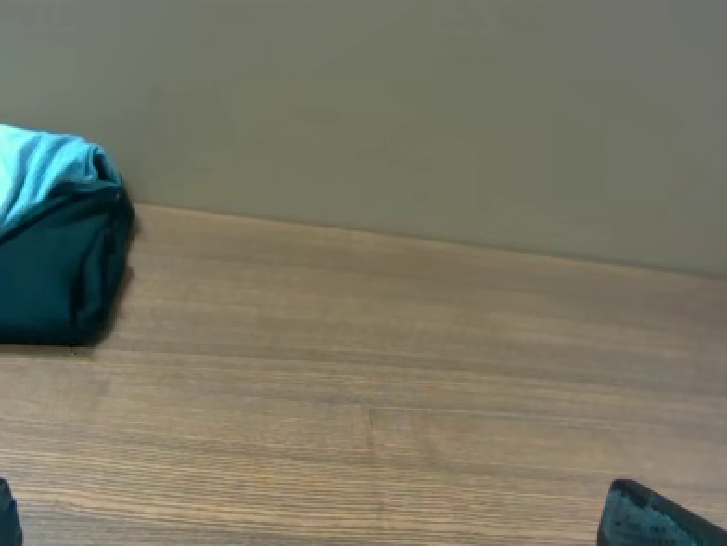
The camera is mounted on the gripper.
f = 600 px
The plain beige wall at (462, 91) appears at a camera distance of 56.8 cm.
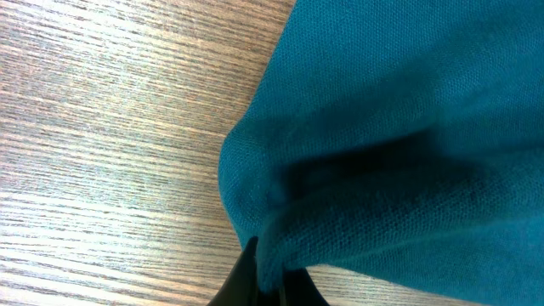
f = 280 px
The blue cloth at (408, 127) appears at a camera distance of 10.1 cm.
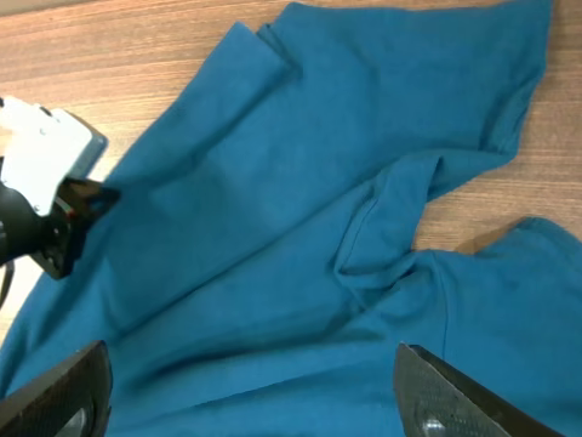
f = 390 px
The spot at pixel (15, 86) appears at a camera distance of 46.1 cm.
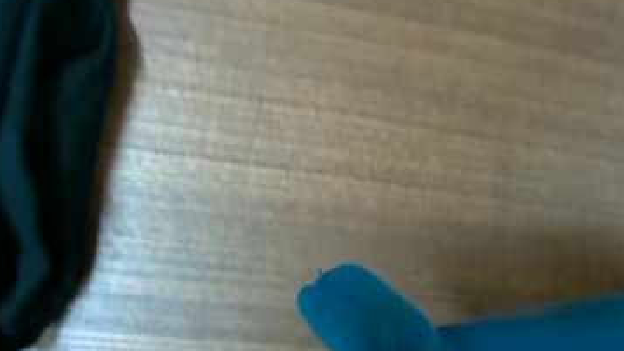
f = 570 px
The spot at pixel (315, 99) appears at a camera distance of 23.8 cm.
